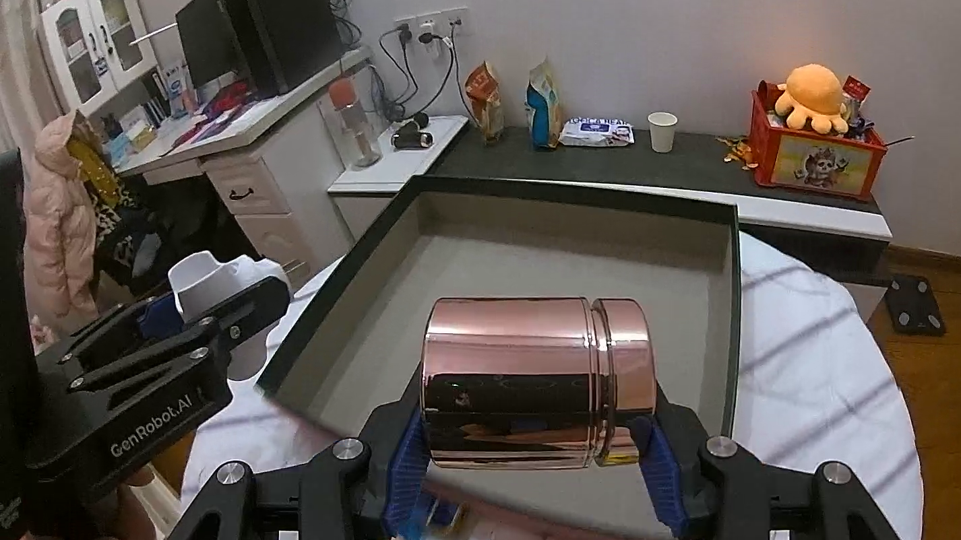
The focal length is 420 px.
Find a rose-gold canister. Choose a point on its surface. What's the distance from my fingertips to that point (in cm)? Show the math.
Where the fingertips would meet: pixel (534, 380), depth ≈ 12.9 cm
Rose-gold canister: pixel (525, 382), depth ≈ 8.6 cm
Ahead = object depth - fingertip depth = 8.6 - 12.9 = -4.3 cm
Right of the fingertips ≈ -0.2 cm
Down from the fingertips ≈ -1.2 cm
Distance = √(ahead² + right² + down²) = √((-4.3)² + (-0.2)² + (-1.2)²) = 4.5 cm
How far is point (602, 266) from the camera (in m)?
0.329
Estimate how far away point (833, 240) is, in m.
0.764
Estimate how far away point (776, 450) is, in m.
0.203
